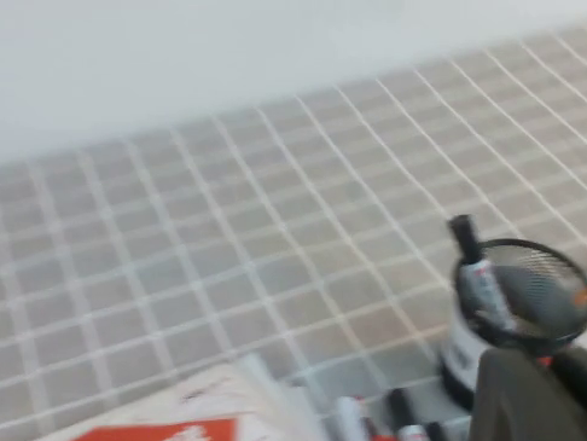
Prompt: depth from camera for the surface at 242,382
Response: 510 millimeters

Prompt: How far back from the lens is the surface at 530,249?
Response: 491 millimeters

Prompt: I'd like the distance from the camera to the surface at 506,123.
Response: 776 millimeters

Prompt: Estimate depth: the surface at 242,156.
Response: 748 millimeters

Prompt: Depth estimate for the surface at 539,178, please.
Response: 710 millimeters

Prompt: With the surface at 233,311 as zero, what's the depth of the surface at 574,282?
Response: -121 millimeters

